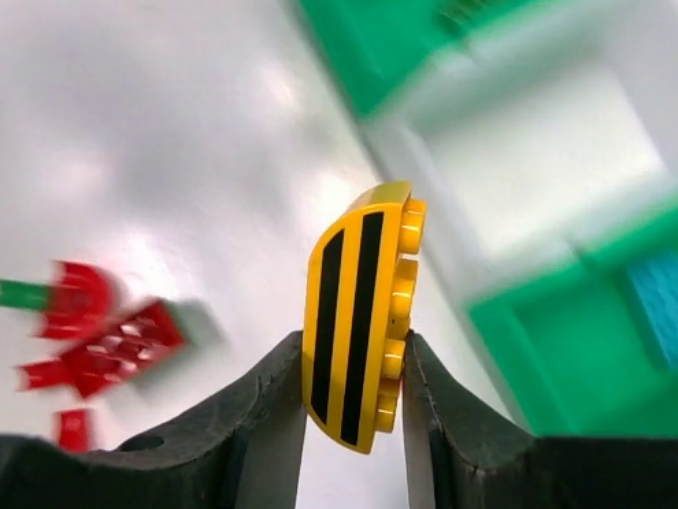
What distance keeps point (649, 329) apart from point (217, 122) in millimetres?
301

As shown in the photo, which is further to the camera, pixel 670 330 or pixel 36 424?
pixel 36 424

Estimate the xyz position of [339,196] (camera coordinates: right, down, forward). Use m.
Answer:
(0.000, -0.037, 0.348)

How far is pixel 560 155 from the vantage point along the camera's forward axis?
13.61 inches

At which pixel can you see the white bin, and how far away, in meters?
(541, 158), 0.346 meters

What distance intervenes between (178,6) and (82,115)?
0.095 m

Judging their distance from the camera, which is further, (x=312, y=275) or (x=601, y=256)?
(x=601, y=256)

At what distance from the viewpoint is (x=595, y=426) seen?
32.4cm

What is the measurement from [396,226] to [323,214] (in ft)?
0.765

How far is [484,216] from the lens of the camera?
1.124ft

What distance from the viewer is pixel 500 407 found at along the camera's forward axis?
0.331 metres

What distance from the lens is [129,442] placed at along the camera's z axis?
7.6 centimetres

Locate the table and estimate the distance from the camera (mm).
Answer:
[130,130], 356 mm

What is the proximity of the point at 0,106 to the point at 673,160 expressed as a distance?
17.04 inches

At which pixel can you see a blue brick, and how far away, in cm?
[671,301], 31.2 cm

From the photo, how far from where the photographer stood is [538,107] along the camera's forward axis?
349 millimetres

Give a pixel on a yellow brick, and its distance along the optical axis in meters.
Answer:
(360, 301), 0.121 meters

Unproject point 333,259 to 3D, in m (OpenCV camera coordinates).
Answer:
(-0.001, 0.001, 0.120)

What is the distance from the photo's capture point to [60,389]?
33.8 centimetres

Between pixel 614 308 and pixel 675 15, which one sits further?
pixel 614 308

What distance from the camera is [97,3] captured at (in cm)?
36.6
